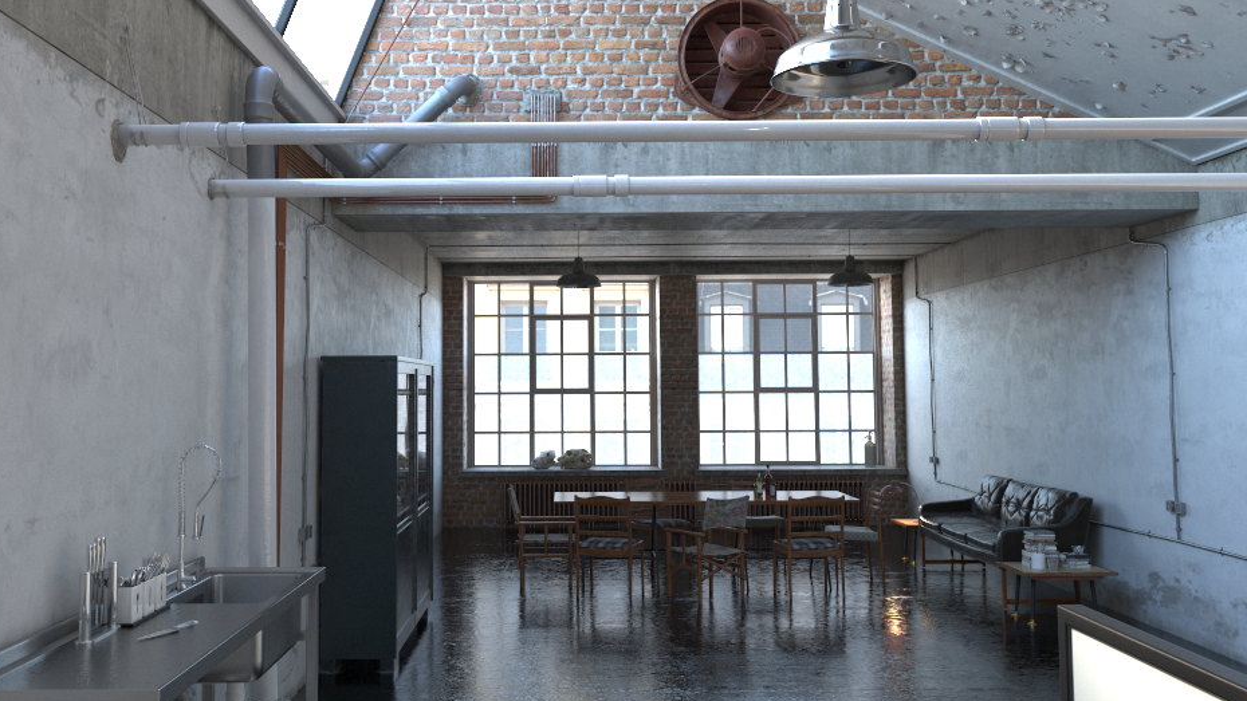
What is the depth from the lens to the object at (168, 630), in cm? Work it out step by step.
Opposite edges: (138, 641), (198, 621)
Real size across the line of sight ≈ 23.7 cm
Size in the image = sqrt((198 - 138)^2 + (641 - 621)^2) = 63 px
Focal length ≈ 1190 px
Depth = focal length * real size / size in the image = 1190 * 23.7 / 63 = 447.7 cm
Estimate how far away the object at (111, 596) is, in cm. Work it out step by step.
Opposite edges: (88, 571), (87, 644)
Real size across the line of sight ≈ 27.0 cm
Size in the image = sqrt((88 - 87)^2 + (644 - 571)^2) = 73 px
Depth = focal length * real size / size in the image = 1190 * 27.0 / 73 = 440.1 cm
